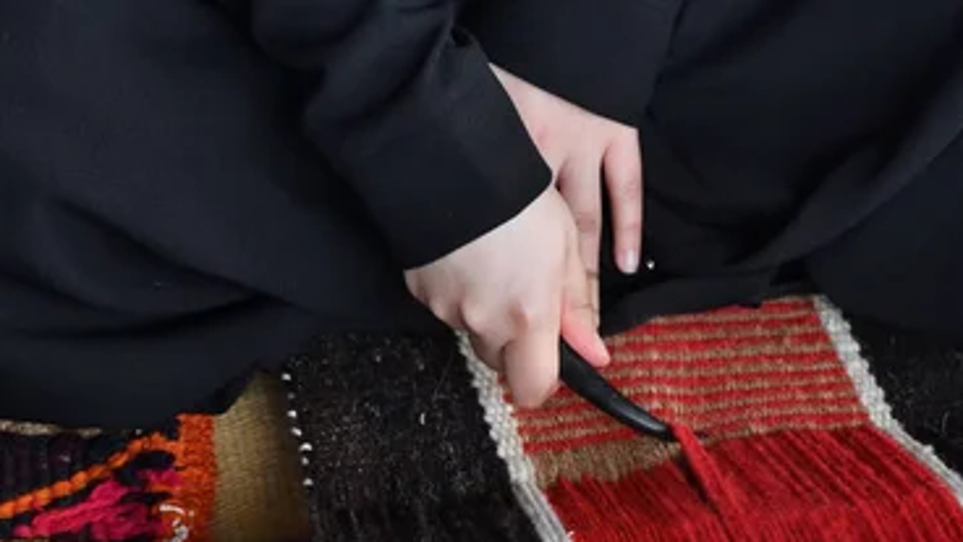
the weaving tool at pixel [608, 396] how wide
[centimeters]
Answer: 1.4 centimeters
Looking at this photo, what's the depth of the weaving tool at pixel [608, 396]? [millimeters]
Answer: 1174 millimeters
